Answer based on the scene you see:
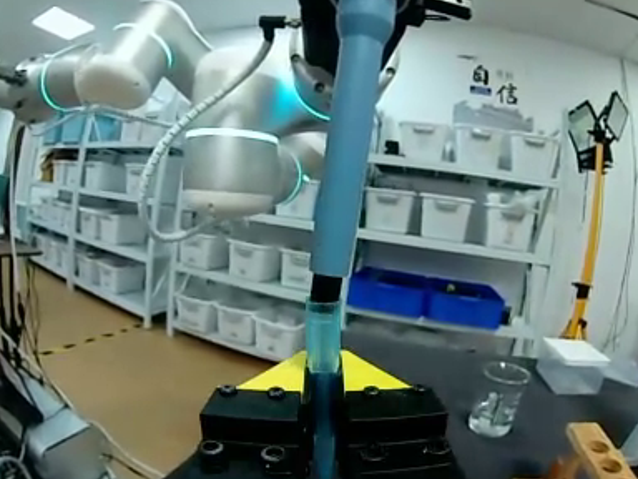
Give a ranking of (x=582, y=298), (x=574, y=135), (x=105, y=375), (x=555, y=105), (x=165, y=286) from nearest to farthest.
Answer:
(x=582, y=298) < (x=105, y=375) < (x=574, y=135) < (x=555, y=105) < (x=165, y=286)

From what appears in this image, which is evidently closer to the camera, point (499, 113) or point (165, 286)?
point (499, 113)

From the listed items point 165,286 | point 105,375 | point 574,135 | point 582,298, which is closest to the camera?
point 582,298

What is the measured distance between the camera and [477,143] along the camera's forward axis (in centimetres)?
173.1

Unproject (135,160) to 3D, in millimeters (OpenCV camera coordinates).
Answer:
(-1726, -726, 2913)

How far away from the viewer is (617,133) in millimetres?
1293

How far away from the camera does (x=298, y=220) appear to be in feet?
6.625

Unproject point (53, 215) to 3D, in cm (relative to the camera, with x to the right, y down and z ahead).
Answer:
(-275.0, -22.2, 287.2)

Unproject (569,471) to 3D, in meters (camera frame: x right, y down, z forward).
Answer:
(0.191, 0.182, 0.173)

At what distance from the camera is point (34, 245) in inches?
120.37

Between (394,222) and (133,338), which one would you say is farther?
(133,338)

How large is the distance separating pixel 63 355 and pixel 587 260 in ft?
9.812

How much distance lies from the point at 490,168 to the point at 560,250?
0.905 m

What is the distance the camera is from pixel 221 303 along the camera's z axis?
2207 millimetres

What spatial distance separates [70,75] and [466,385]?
33.31 inches

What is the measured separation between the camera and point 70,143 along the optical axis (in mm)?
2728

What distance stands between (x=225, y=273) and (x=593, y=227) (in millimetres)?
2223

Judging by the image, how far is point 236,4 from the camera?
2416 millimetres

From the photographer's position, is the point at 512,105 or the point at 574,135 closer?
the point at 574,135

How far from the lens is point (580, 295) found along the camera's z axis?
1.414 meters

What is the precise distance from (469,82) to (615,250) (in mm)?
1611

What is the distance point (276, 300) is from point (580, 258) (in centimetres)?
217.9

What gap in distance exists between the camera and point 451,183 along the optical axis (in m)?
2.131
